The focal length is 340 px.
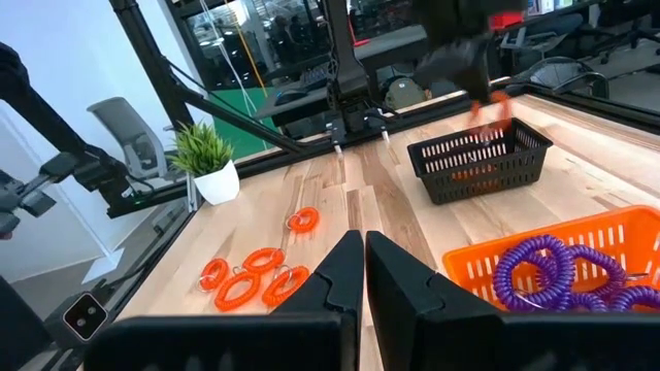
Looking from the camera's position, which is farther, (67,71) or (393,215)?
(67,71)

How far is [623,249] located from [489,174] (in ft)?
0.551

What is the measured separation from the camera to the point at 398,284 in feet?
0.225

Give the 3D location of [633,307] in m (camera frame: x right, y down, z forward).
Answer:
(0.187, 0.077, 0.209)

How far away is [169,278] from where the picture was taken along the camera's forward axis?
478 millimetres

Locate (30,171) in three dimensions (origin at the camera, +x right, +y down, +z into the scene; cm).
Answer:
(-238.7, -11.0, 258.2)

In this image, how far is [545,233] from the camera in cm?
25.0

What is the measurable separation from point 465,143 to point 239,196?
1.460 feet

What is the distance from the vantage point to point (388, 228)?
0.426 m

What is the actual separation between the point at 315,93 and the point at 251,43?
302.0 centimetres

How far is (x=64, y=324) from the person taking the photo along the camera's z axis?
37.1 cm

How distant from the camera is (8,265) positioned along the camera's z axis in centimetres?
293.1

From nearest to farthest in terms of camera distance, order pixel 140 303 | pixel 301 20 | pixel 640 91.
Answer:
1. pixel 140 303
2. pixel 640 91
3. pixel 301 20

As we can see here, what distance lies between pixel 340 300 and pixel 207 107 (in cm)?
74.7

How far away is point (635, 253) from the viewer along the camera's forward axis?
249mm

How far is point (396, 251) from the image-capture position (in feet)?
0.283

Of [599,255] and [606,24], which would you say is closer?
[599,255]

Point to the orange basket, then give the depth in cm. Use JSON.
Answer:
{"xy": [485, 270], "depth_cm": 26.3}
